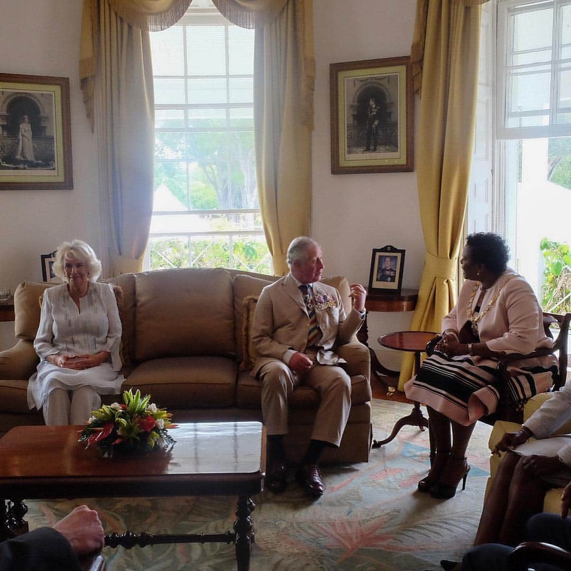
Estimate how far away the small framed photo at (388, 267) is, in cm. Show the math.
Endpoints: (387, 245), (387, 294)
Real span ≈ 36.9 cm
Span in the image = 294 - 245 = 49 px
Focal length ≈ 630 px
Distance = focal length × real span / span in the image = 630 × 36.9 / 49 = 474.4 cm
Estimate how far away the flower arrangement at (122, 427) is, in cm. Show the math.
Endpoints: (78, 438), (177, 425)
Real span ≈ 35.4 cm
Span in the image = √((177 - 78)² + (438 - 425)²) = 100 px
Distance = focal length × real span / span in the image = 630 × 35.4 / 100 = 223.0 cm
